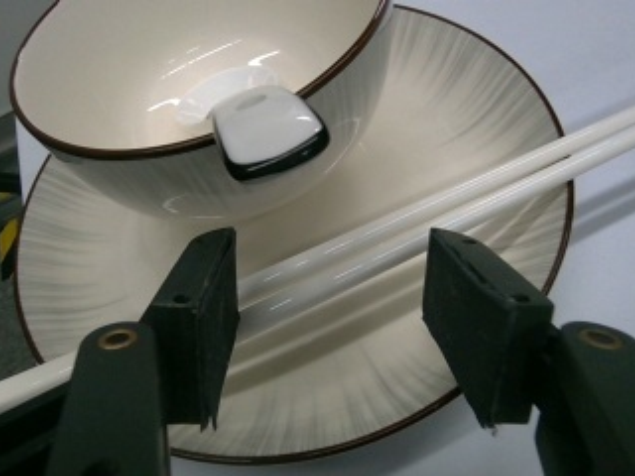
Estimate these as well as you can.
From the camera, how far is the white bowl at (126, 68)? Answer: 0.156 metres
Can you tell how far the matching ribbed plate at (481, 110) is from the camera? Answer: 0.157 metres
Which is the closer of the two, the white spoon at (266, 125) or the surface at (20, 38)? Answer: The white spoon at (266, 125)
Determine the distance from the surface at (179, 38) to the matching ribbed plate at (481, 110). Answer: 0.117 metres
Say how far the surface at (260, 36) is from the white spoon at (266, 125). Answer: 0.113 metres
distance camera the surface at (433, 205) Answer: 0.107 metres
Which is nearer to us in this shot, the surface at (179, 38) or the surface at (397, 387)? Answer: The surface at (397, 387)
